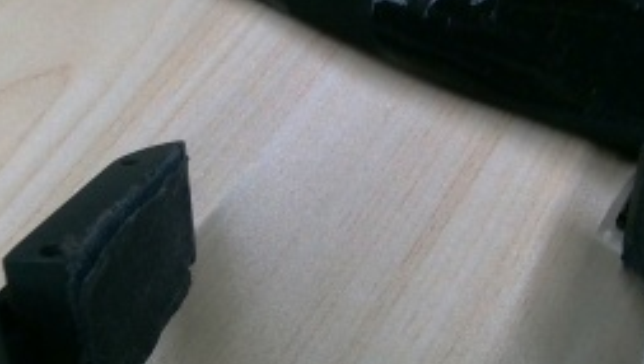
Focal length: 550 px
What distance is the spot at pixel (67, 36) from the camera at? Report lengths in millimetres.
130 mm

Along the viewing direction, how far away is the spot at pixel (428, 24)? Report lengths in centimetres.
10.7 cm

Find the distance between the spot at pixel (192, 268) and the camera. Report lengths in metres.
0.106 m

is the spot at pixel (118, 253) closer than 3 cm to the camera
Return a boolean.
false

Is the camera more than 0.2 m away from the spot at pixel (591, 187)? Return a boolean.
false

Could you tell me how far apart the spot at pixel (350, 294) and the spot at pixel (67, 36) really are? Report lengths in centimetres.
8.8 cm

